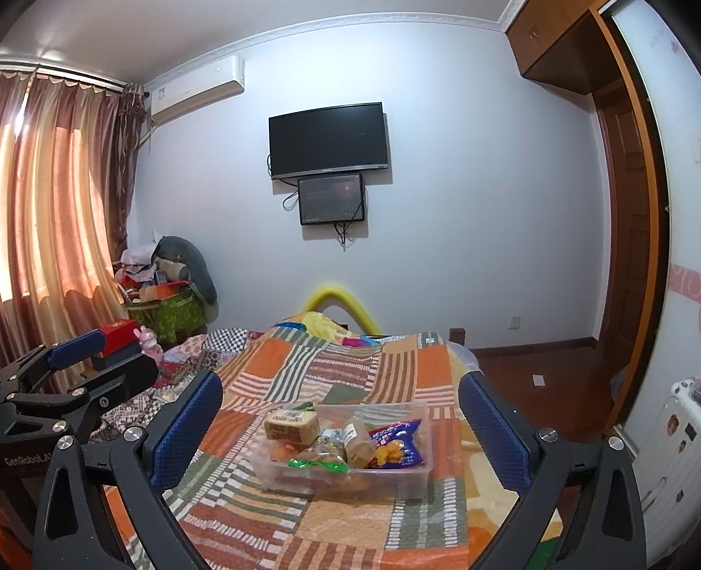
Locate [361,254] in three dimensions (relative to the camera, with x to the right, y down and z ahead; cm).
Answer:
(6.7, -18.9, 173.0)

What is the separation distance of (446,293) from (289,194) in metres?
1.17

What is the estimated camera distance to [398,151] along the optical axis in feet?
5.14

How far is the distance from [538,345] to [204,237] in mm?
2550

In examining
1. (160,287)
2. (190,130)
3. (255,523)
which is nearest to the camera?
(255,523)

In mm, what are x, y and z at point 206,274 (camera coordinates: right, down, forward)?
(-994, -79, 1781)

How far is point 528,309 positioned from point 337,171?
154.7 centimetres

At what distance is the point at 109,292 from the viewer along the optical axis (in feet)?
4.62

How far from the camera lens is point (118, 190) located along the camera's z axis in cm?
156.3

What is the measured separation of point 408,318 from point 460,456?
57.15 inches

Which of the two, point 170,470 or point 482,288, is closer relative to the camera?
point 170,470

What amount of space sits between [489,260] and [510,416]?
1.79 meters

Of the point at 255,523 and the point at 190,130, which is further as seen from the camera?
the point at 190,130

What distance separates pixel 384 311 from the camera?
179.3 cm

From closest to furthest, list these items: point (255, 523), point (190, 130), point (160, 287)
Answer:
point (255, 523) → point (160, 287) → point (190, 130)

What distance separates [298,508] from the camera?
29.9cm

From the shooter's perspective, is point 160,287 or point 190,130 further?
point 190,130

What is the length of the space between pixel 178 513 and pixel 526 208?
2088 mm

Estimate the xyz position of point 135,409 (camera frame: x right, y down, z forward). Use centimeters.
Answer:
(-72.9, 41.6, 68.6)

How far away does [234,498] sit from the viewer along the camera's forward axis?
12.37 inches

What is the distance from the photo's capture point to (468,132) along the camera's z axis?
1.48 meters

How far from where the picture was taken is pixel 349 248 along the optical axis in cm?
172.9

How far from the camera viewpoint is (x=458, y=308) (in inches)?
68.33
